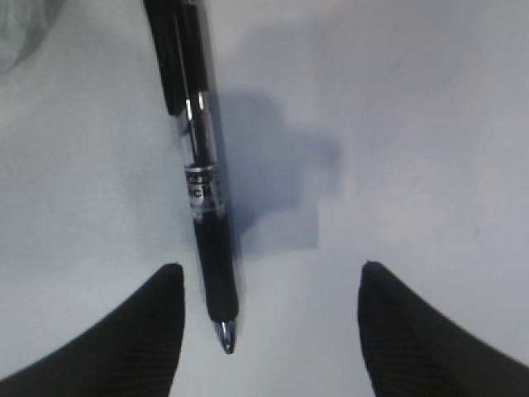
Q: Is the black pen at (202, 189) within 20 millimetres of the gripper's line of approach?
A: No
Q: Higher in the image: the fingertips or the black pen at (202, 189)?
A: The black pen at (202, 189)
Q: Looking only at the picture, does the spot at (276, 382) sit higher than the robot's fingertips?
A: No
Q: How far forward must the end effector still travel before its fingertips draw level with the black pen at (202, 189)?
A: 2.3 centimetres
